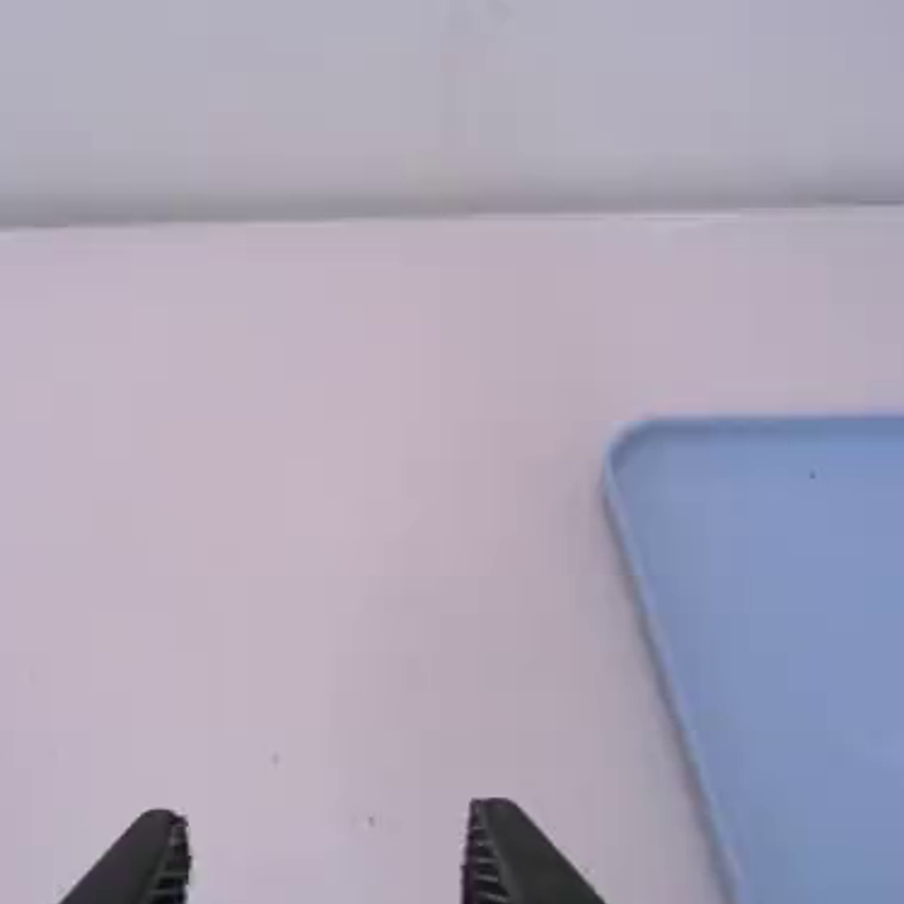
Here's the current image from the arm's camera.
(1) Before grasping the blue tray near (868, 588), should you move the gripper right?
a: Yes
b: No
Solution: a
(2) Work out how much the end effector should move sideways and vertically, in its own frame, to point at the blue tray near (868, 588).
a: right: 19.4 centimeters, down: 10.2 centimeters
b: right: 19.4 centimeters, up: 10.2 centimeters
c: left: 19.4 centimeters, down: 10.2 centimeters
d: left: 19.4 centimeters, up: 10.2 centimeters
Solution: a
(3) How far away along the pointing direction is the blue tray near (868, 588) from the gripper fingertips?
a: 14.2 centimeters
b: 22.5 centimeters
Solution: b
